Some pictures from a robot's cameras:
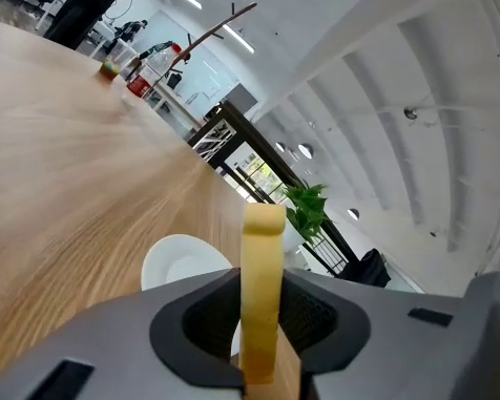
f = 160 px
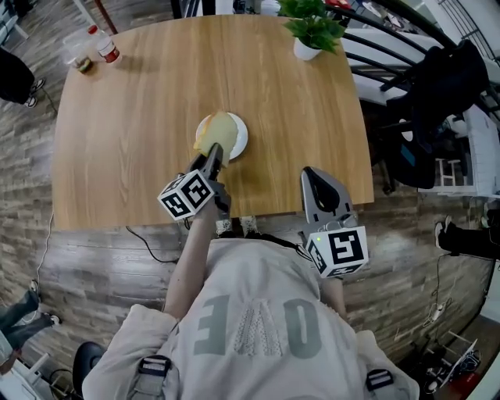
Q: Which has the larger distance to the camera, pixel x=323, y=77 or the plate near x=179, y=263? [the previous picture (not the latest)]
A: The farther one is pixel x=323, y=77.
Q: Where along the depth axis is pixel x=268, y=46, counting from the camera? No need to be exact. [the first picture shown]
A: I'd say 11 feet.
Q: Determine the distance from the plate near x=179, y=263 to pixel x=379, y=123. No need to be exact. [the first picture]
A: I'd say 15 feet.
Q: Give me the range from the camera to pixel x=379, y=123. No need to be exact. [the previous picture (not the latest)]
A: About 9 feet from the camera.
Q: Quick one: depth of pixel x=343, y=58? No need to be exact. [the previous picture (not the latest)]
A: 7 feet.
